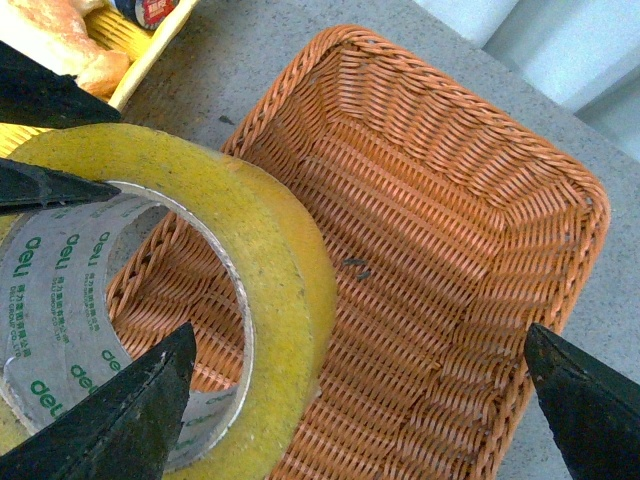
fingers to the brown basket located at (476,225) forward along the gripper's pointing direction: 8.2 in
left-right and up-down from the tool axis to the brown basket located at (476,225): right 4.6 in, down 3.0 in
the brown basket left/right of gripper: right
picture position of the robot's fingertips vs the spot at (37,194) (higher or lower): lower
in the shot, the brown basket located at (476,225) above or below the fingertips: above
